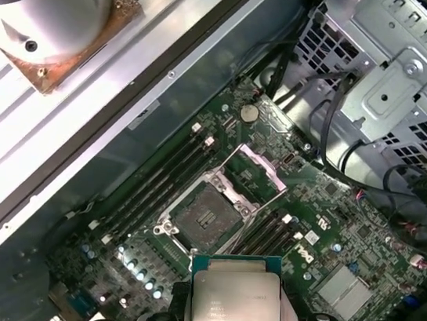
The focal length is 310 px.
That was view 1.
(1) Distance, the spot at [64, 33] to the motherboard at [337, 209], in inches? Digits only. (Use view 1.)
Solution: 14
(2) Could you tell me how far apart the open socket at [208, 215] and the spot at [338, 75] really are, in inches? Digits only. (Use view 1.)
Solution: 8
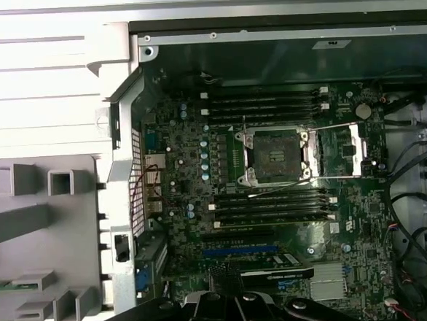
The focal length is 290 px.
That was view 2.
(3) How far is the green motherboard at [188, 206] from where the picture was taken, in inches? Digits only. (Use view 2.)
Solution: 14
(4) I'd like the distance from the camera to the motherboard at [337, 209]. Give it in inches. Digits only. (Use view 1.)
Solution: 13
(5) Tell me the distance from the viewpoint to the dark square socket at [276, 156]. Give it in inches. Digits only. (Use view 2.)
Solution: 14
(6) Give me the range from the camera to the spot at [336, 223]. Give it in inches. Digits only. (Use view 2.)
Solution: 14
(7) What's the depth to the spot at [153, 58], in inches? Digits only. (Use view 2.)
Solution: 9
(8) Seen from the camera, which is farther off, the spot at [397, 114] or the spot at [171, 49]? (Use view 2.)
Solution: spot at [397, 114]
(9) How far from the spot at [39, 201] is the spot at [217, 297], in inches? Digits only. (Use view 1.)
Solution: 5
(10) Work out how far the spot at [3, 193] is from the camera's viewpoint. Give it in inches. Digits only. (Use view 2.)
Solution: 13
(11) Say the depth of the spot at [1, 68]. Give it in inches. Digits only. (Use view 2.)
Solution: 15
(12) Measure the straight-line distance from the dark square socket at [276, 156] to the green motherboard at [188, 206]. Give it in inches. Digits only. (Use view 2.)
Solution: 5
